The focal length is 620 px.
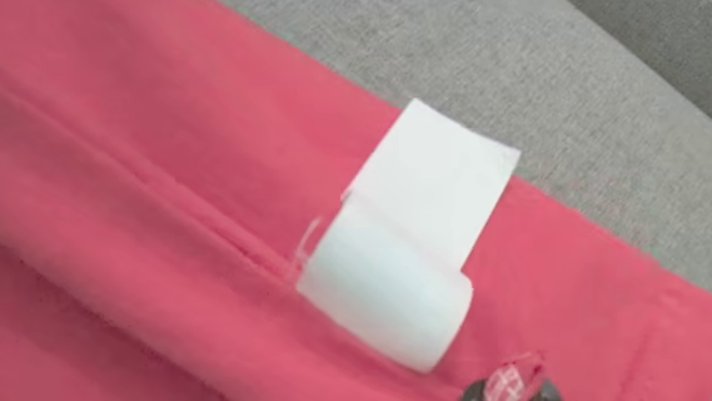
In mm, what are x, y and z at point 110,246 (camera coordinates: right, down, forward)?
(-41, 9, 117)

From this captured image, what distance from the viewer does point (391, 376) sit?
0.354ft

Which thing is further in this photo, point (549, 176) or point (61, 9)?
point (549, 176)

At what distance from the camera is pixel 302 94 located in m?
0.149

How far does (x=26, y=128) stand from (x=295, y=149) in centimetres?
4.5

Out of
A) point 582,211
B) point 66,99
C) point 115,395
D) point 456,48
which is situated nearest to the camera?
point 115,395

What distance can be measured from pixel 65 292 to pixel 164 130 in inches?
1.37

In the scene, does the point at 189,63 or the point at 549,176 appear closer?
the point at 189,63

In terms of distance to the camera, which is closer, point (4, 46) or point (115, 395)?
point (115, 395)

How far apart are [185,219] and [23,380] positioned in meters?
0.038

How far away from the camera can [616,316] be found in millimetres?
121

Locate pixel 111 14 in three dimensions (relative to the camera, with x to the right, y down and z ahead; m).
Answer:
(-0.046, -0.034, 0.144)

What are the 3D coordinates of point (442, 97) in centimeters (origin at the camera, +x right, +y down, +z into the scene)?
(2.5, -2.9, 18.4)

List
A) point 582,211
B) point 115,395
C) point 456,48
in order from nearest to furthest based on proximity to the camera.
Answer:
point 115,395, point 582,211, point 456,48

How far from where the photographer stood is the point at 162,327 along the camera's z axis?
0.110 m

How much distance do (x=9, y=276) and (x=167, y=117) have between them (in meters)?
0.040

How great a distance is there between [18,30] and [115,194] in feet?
0.135

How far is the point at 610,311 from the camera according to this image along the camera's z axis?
0.398ft

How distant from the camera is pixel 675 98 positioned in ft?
0.794

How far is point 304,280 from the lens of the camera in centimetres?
11.4

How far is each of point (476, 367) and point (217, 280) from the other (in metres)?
0.048

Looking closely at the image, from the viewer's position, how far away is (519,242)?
0.423ft

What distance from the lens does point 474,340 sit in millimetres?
113
